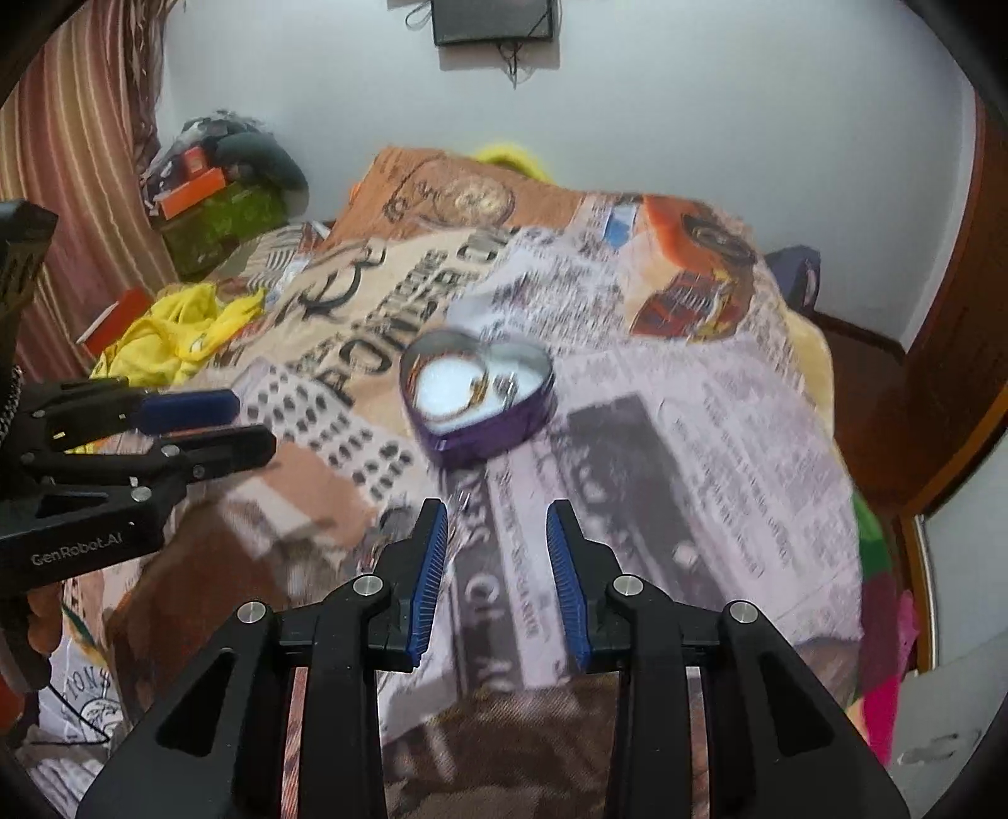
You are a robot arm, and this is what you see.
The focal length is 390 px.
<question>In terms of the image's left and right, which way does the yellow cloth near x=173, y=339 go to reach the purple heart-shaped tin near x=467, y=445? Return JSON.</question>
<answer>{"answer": "right"}</answer>
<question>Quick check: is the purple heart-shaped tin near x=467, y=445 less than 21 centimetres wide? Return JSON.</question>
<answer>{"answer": true}</answer>
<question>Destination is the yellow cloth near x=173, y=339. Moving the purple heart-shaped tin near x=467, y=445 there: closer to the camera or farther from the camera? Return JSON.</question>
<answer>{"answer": "farther"}</answer>
